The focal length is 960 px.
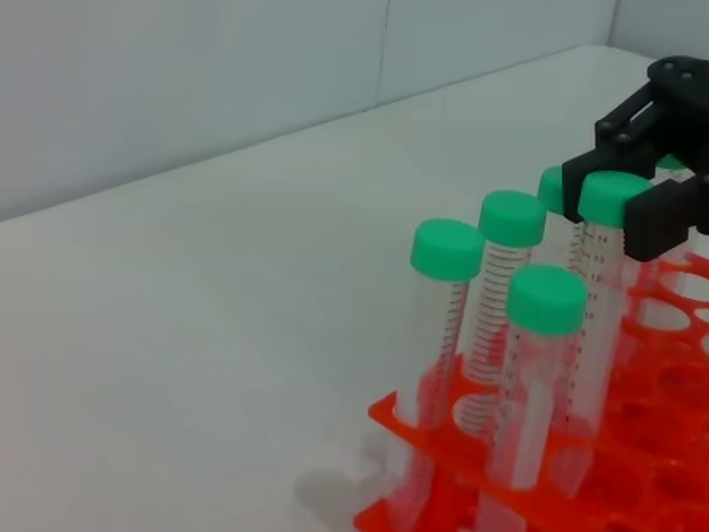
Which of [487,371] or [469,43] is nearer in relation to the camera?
[487,371]

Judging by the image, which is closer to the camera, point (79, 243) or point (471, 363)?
point (471, 363)

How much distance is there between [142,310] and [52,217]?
0.340ft

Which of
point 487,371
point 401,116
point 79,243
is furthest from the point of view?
point 401,116

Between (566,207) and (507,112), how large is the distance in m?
0.44

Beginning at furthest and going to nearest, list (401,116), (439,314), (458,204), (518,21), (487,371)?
(518,21) → (401,116) → (458,204) → (487,371) → (439,314)

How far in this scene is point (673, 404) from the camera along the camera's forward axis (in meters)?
0.34

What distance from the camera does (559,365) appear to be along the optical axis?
0.26m

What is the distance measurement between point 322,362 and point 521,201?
15.0cm

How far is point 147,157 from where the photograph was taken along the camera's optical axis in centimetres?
56.5

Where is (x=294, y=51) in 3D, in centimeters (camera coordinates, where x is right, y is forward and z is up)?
(-3.9, 62.7, 14.1)

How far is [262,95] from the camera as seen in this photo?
0.62 meters

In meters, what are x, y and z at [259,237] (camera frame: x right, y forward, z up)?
(-0.051, 0.517, 0.015)

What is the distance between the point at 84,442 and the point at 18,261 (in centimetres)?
14.2

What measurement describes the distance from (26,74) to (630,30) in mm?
681

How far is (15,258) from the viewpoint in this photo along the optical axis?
469 millimetres

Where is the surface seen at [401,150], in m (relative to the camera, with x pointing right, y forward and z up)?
(0.032, 0.654, 0.079)

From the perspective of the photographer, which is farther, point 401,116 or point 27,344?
point 401,116

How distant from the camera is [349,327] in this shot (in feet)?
1.47

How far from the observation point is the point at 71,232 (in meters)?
0.50

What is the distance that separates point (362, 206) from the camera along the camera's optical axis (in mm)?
568

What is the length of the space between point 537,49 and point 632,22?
0.15m

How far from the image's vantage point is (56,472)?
13.55 inches
